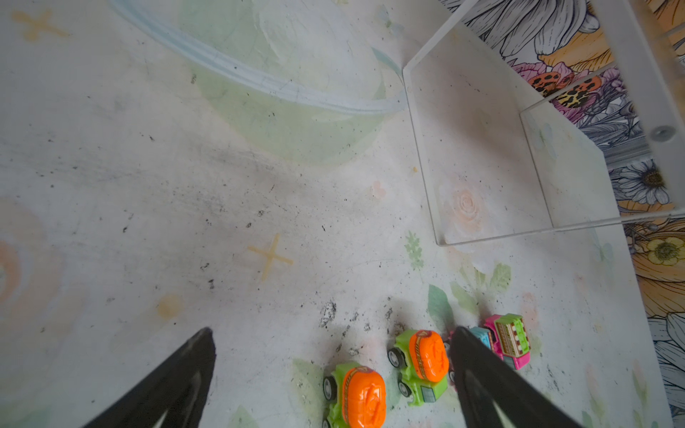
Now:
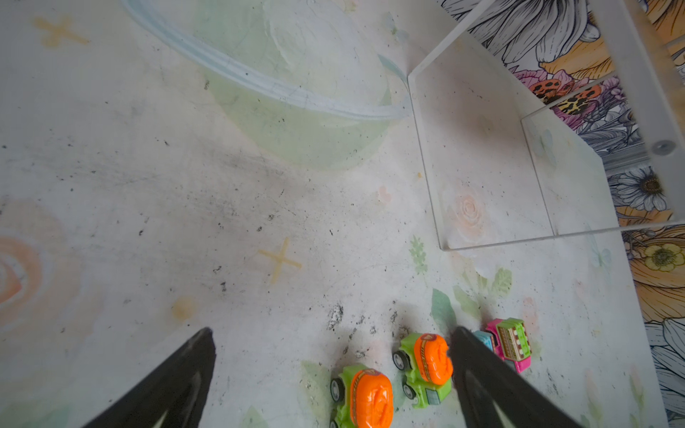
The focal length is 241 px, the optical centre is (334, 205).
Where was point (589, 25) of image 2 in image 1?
[588, 15]
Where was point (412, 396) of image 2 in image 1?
[408, 394]
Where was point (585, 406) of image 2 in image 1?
[587, 402]
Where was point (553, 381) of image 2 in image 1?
[554, 377]
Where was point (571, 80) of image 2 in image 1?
[570, 73]
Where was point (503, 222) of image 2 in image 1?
[502, 217]
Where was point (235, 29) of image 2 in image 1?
[223, 22]
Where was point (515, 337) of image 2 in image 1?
[513, 333]
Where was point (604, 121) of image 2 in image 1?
[605, 114]
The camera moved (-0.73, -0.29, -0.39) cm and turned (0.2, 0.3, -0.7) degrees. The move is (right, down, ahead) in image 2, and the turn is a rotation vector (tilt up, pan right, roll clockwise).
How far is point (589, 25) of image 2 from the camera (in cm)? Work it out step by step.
Same point in image 1: (588, 15)
Lens distortion: small, but non-square pixels can throw off triangulation
Depth ≈ 40.6 cm
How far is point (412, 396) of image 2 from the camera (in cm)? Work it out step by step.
Same point in image 1: (408, 394)
Lens distortion: small, but non-square pixels can throw off triangulation
Depth ≈ 18.8 cm
